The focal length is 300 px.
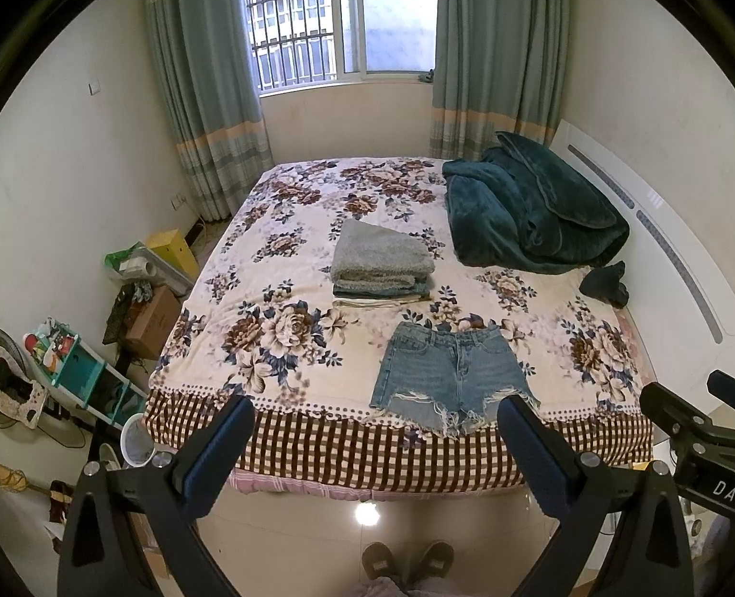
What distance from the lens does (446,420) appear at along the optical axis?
73.5 cm

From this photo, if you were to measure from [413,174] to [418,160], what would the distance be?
0.213 metres

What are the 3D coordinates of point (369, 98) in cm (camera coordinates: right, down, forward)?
(1.1, -138.7, 168.5)

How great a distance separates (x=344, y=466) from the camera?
67.0 centimetres

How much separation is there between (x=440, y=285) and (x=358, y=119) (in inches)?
57.77

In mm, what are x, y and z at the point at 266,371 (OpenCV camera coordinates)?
(-318, 227, 866)

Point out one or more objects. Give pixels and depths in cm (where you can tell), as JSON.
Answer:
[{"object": "floral bedspread", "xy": [287, 254], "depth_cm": 122.8}, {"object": "white headboard", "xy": [661, 235]}, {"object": "small dark garment", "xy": [605, 283], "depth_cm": 95.1}, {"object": "crumpled dark green blanket", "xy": [531, 211], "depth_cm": 102.8}]

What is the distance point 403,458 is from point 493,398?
12.58 inches

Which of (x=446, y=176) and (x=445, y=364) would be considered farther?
(x=446, y=176)

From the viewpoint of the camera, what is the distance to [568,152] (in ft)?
4.530

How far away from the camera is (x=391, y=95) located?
5.423 feet

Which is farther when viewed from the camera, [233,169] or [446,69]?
[233,169]

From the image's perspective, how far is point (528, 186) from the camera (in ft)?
3.528

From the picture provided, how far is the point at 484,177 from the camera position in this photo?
1.212 m

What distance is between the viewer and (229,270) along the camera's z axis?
3.995 ft

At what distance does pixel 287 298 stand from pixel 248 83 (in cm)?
170.3

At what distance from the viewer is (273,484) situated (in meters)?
0.680

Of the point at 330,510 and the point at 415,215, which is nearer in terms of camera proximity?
the point at 330,510
